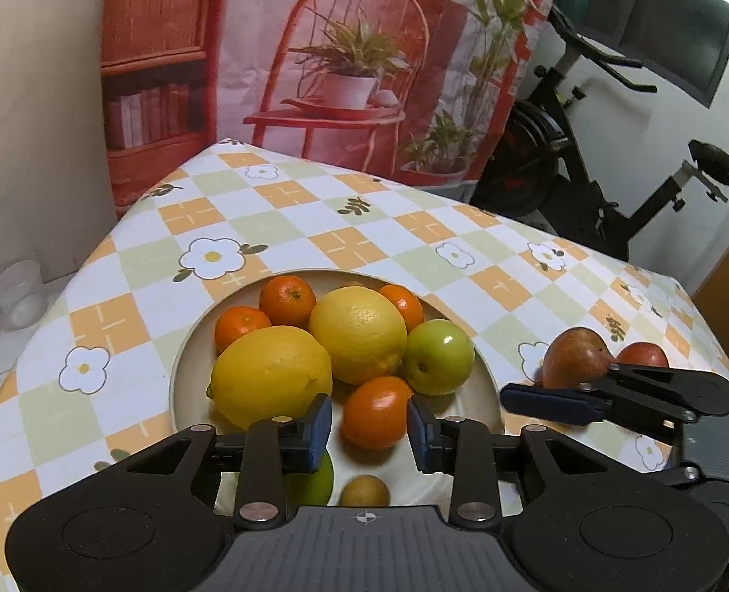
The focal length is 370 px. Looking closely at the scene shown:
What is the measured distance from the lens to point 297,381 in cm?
16.4

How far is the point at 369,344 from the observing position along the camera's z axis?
19.7 centimetres

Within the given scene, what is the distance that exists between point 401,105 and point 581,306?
2.434 feet

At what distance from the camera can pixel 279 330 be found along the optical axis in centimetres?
17.9

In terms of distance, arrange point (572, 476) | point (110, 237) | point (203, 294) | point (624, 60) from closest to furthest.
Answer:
point (572, 476)
point (203, 294)
point (110, 237)
point (624, 60)

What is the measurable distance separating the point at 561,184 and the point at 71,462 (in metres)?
1.501

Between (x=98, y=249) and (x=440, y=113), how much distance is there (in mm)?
991

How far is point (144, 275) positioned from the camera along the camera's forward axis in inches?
10.20

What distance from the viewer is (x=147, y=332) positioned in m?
0.224

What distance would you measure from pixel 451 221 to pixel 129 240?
1.163 ft

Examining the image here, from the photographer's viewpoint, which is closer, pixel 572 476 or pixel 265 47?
pixel 572 476

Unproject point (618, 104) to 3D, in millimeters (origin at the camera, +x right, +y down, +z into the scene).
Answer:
(1035, -806, 1103)

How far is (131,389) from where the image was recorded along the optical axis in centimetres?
19.0

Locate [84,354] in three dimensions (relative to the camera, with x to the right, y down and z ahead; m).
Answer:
(-0.190, 0.037, 0.196)

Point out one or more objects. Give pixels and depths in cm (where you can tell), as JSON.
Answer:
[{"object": "checked tablecloth", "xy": [324, 239], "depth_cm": 34.6}, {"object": "glossy orange", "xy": [374, 411], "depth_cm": 18.1}, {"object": "beige plate", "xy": [186, 358], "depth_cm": 19.1}, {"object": "green fruit", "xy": [438, 358], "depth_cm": 21.1}, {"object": "exercise bike", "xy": [585, 206]}, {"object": "small brown fruit", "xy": [364, 491]}]

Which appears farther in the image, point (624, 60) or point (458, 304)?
point (624, 60)

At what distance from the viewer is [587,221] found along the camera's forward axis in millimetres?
1165

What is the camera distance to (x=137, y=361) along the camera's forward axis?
0.674 ft
